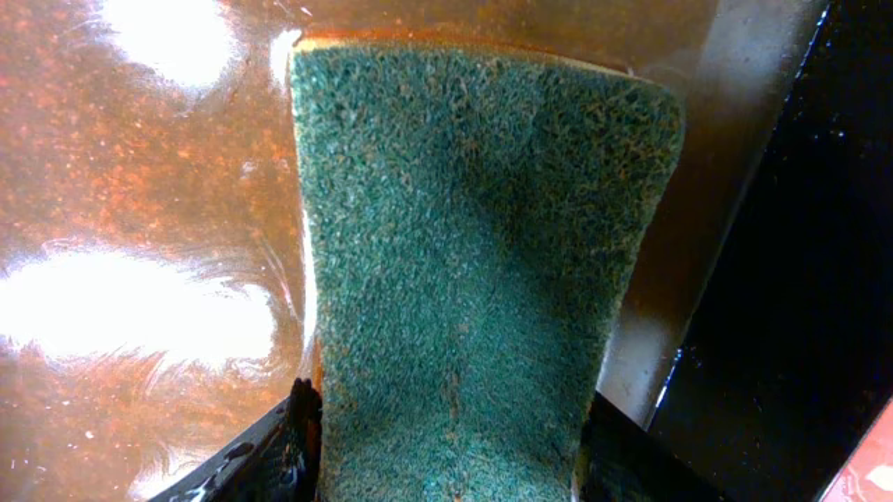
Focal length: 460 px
The lateral and vertical move bringing the gripper in line with the green sponge located at (489, 155) is 7 mm to the right and 56 mm up.
